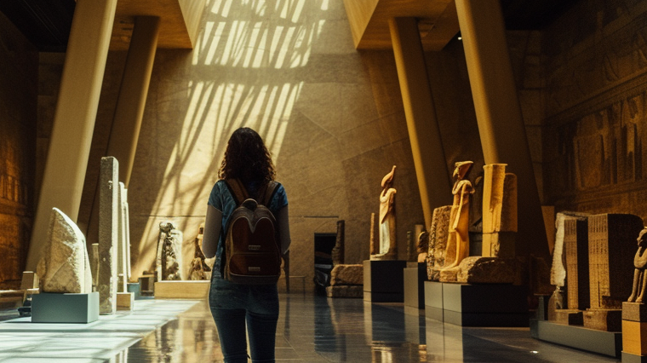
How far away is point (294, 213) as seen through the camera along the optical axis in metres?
32.0

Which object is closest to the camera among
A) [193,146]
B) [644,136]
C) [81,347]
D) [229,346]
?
[229,346]

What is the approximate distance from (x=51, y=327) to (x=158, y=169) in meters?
19.3

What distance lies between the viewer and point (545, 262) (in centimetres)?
1804

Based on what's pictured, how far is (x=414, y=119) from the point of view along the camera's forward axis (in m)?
28.6

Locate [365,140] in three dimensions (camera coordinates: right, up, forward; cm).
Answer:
(157, 158, 3280)

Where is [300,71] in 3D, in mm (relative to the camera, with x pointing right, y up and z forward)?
(-918, 4242, 32847)

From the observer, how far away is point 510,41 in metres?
34.5

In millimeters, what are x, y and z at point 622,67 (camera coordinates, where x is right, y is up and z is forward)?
(9332, 3587, 27865)

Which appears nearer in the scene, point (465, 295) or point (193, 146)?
point (465, 295)

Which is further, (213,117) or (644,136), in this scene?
(213,117)

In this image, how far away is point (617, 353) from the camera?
10.3 metres

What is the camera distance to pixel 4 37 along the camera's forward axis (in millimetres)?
29472

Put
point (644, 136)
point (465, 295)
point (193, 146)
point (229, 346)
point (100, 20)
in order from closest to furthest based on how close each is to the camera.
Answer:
point (229, 346) → point (465, 295) → point (100, 20) → point (644, 136) → point (193, 146)

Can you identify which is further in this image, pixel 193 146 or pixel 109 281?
pixel 193 146

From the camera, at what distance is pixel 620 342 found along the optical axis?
10388 mm

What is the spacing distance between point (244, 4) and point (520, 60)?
36.4 ft

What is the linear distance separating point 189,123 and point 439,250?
1554 centimetres

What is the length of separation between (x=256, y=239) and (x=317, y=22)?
29.3m

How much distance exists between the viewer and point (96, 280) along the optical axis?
62.8 ft

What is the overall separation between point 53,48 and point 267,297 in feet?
107

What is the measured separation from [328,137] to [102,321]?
18845 millimetres

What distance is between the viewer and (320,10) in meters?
33.0
